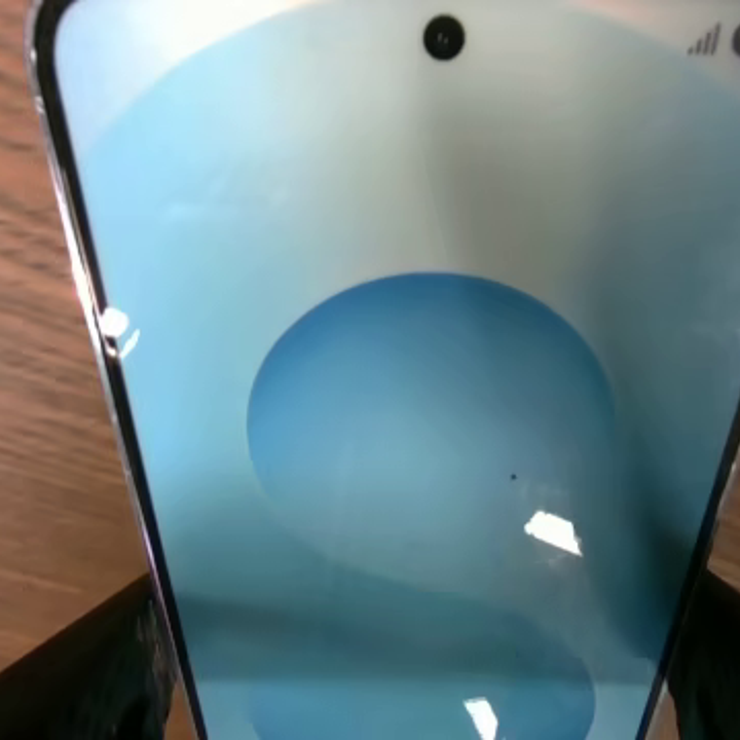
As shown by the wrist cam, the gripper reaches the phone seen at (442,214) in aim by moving up.
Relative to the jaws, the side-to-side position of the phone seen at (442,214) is 0.004 m right.
